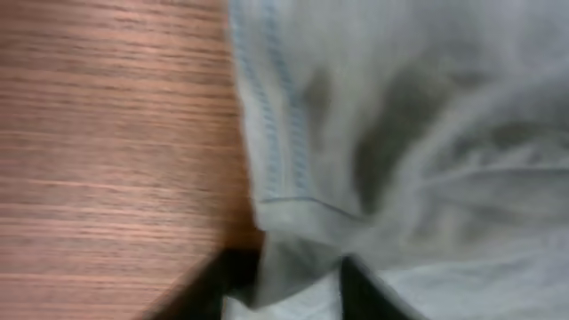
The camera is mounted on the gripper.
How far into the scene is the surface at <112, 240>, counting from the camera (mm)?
92mm
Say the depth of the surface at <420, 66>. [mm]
73mm
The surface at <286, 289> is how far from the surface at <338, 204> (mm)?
36mm
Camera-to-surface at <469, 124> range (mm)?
78mm
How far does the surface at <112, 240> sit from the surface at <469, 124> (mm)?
113mm
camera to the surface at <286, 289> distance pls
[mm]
98mm
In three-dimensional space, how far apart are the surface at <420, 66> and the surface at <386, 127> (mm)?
17mm
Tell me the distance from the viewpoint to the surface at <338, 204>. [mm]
86mm
